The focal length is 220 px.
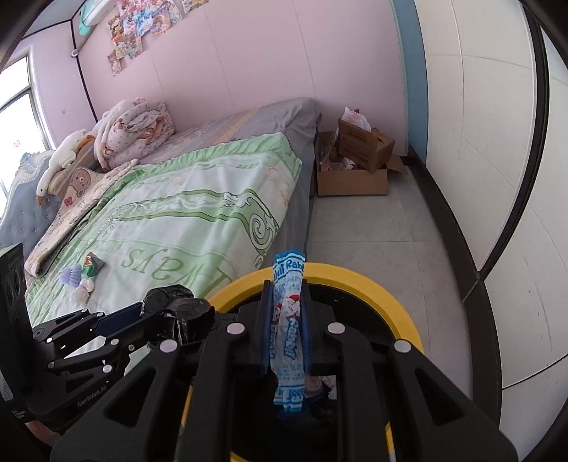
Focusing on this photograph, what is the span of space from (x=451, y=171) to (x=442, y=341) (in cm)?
66.4

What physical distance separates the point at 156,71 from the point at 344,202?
1825 millimetres

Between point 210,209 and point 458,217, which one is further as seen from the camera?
point 458,217

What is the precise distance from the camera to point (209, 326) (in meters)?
0.14

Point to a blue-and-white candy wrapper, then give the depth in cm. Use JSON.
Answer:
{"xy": [287, 327], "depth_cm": 9.3}

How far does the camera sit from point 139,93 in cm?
135.0

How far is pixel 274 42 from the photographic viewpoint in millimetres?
1014

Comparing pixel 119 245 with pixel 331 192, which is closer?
pixel 119 245

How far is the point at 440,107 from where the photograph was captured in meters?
0.65

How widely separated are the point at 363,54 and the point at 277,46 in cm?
54.7

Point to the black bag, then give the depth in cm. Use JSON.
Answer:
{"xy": [173, 309], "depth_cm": 14.4}

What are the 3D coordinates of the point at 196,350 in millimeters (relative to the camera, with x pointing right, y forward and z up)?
(-34, 68, -45)

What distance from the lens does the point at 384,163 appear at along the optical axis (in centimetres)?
120.7

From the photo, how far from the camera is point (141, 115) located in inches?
46.22

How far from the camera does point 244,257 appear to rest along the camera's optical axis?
1.191 feet

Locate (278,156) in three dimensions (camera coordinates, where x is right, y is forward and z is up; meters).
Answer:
(-0.021, 0.592, 0.209)

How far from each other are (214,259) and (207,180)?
0.949 ft

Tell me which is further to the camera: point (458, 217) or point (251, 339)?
point (458, 217)

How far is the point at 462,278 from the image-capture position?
601 millimetres
